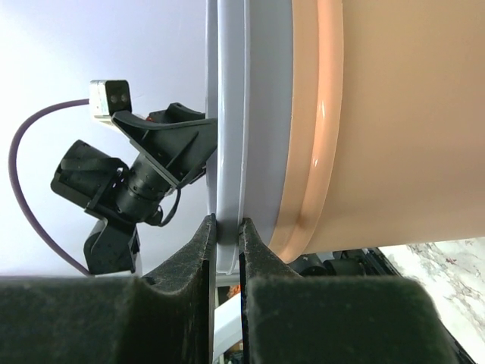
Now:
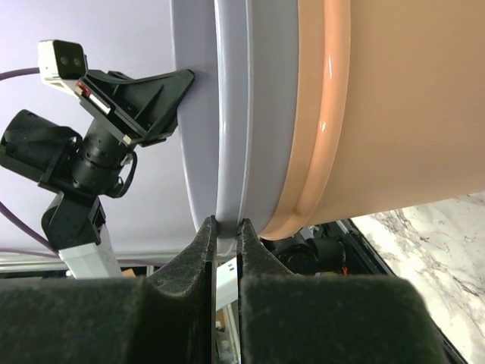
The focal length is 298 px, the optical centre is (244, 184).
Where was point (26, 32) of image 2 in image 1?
[44, 70]
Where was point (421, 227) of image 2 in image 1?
[447, 248]
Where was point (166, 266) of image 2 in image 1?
on the gripper
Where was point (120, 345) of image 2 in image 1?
on the gripper
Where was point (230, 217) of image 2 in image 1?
moved
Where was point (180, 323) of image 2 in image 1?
on the gripper
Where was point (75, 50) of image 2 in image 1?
moved
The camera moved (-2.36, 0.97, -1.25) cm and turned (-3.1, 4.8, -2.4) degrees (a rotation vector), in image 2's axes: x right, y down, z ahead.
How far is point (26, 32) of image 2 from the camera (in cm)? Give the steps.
Same point in image 1: (44, 70)
Lens distortion: small
Without the rotation = (44, 70) rotated by (3.1, -4.8, 2.4) degrees = (6, 33)
Disparity in x = 6 - 26 = -20 px
Pixels from centre = 6 - 244 = -238 px
Depth = (focal length × move right - pixels from centre × move ahead) / disparity = (298 × (-2.36) - (-238) × (-1.25)) / (-20) = (-703.28 - 297.5) / (-20) = -1000.78 / (-20) = 50.0 cm
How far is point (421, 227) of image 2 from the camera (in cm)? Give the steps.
Same point in image 1: (447, 248)
Lens distortion: small
Without the rotation = (447, 248) rotated by (3.1, -4.8, 2.4) degrees = (408, 236)
Disparity in x = 408 - 421 = -13 px
Pixels from centre = 408 - 244 = 164 px
Depth = (focal length × move right - pixels from centre × move ahead) / disparity = (298 × (-2.36) - 164 × (-1.25)) / (-13) = (-703.28 - (-205)) / (-13) = -498.28 / (-13) = 38.3 cm
